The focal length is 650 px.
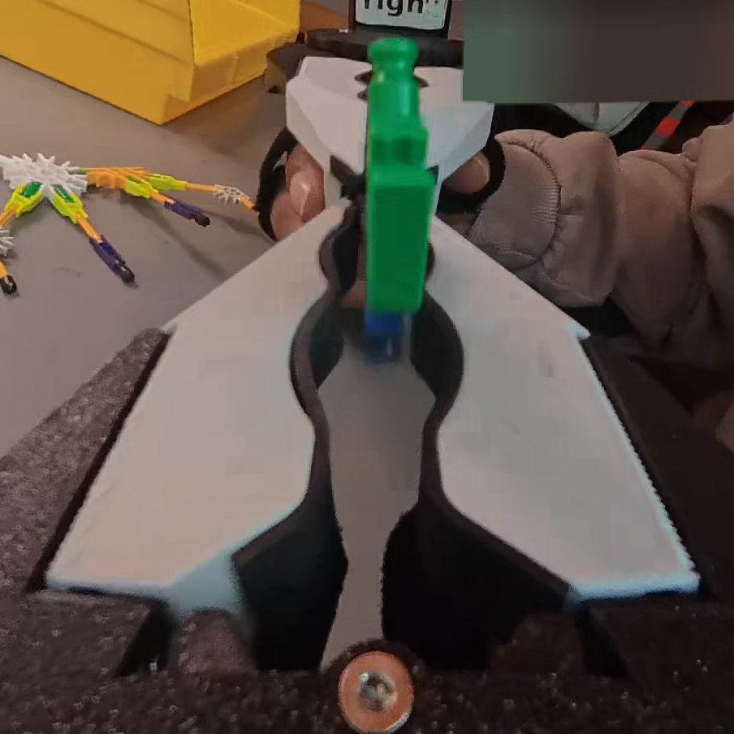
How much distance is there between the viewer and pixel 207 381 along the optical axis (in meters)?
0.090

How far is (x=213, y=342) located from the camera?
9.6 centimetres

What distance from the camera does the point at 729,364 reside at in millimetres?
422

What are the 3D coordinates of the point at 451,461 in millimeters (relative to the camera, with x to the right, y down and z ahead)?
(10, 10, 79)

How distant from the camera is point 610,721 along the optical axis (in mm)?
54

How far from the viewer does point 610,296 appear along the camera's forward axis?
39.9cm

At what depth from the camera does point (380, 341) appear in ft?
1.095

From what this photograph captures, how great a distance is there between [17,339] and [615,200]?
315 millimetres

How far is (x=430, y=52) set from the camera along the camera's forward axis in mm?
234

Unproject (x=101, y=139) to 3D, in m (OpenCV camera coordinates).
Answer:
(-0.163, -0.142, 0.392)

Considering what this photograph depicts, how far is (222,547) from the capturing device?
0.232 ft

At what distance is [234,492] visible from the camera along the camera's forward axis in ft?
0.249

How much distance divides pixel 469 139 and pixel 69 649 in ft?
0.518

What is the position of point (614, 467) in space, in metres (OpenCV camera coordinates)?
(0.029, 0.011, 0.077)
